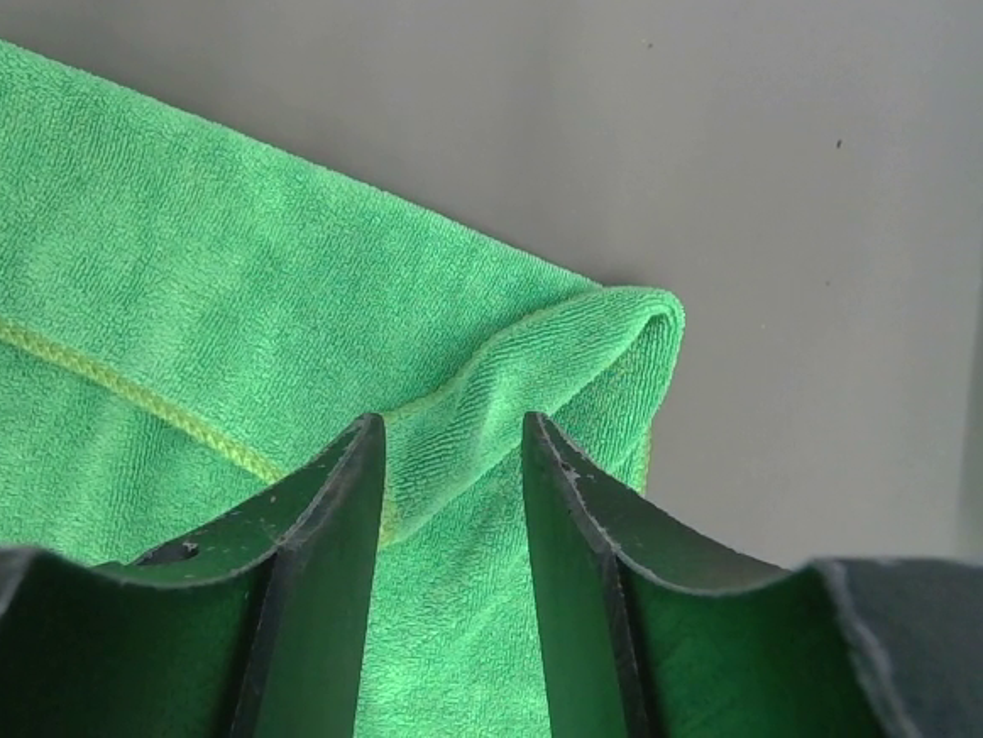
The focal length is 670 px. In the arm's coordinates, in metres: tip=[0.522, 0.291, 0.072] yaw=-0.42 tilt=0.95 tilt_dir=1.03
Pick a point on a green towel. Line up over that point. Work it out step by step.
Green towel: at (173, 302)
Going straight down, the gripper lands at: (428, 417)
Gap right in the picture ~ -0.071 m
Gap up in the picture ~ 0.031 m
Picture right, in the arm's axes = (cos(yaw), sin(yaw)) = (cos(-0.42), sin(-0.42)) = (0.913, -0.408)
Picture up, in the arm's axes = (-sin(yaw), cos(yaw)) = (0.408, 0.913)
Move = gap right * picture right + gap up * picture up = -0.071 * (0.913, -0.408) + 0.031 * (0.408, 0.913) = (-0.052, 0.057) m
Goal = tip + move = (0.522, 0.291) + (-0.052, 0.057) = (0.470, 0.348) m
Length of the move = sqrt((-0.052)**2 + 0.057**2) = 0.077 m
Lined up before moving (within 0.02 m)? 0.077 >= 0.02, so no
